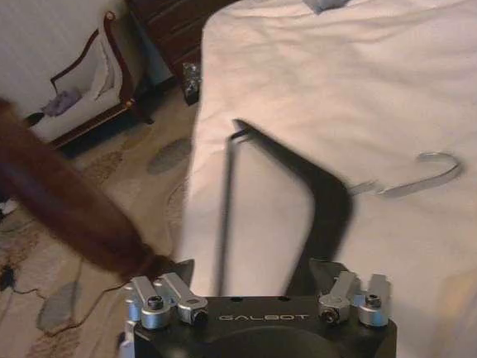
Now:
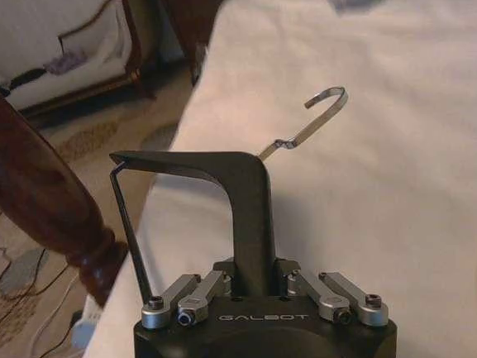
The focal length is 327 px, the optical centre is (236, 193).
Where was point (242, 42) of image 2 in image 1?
[234, 55]
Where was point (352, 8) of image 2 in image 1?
[330, 6]
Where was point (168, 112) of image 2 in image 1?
[168, 132]
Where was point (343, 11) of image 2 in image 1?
[322, 10]
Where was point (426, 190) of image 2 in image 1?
[427, 156]
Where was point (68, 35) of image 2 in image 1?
[59, 76]
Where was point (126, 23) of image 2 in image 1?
[114, 55]
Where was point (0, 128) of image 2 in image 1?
[48, 170]
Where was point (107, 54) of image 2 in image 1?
[101, 88]
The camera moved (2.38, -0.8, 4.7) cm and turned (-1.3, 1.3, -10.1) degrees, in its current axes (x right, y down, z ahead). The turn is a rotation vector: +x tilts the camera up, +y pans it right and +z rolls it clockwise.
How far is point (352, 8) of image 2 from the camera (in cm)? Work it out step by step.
In image 1: (330, 6)
Lens distortion: small
Without the rotation = (330, 6) rotated by (1.3, -1.3, 10.1) degrees = (355, 16)
Disparity in y = 16 - 8 = 8 px, too small to triangulate
Depth by eye ≈ 65.8 cm
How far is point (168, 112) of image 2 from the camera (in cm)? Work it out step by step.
In image 1: (168, 132)
Lens distortion: small
Without the rotation = (168, 132) rotated by (1.3, -1.3, 10.1) degrees = (172, 112)
Disparity in x = 172 - 168 = 4 px, too small to triangulate
Depth by eye ≈ 238.9 cm
